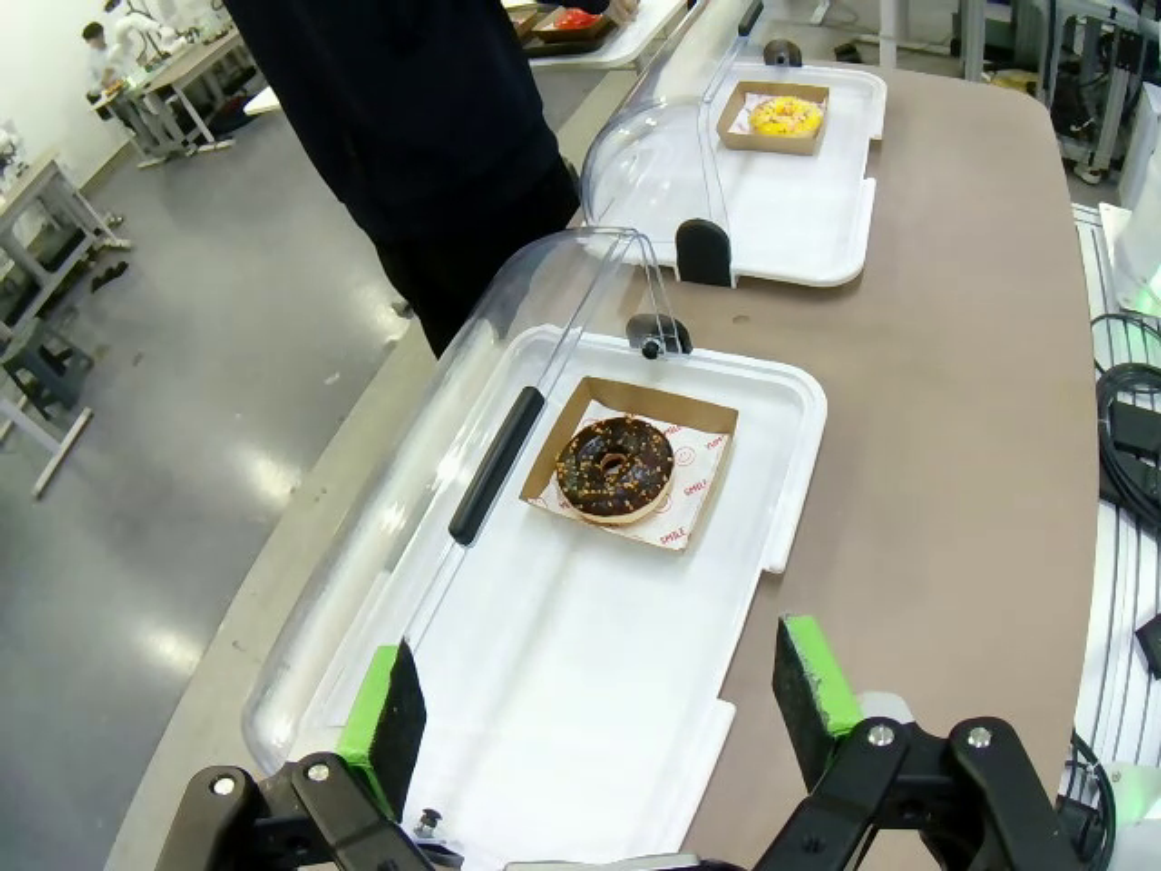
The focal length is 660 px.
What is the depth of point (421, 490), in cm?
36.3
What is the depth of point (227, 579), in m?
1.739
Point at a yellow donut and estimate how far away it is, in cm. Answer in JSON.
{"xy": [784, 117], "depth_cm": 71.5}
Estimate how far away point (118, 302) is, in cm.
288.7
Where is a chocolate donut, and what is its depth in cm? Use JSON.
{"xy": [614, 470], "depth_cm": 51.2}
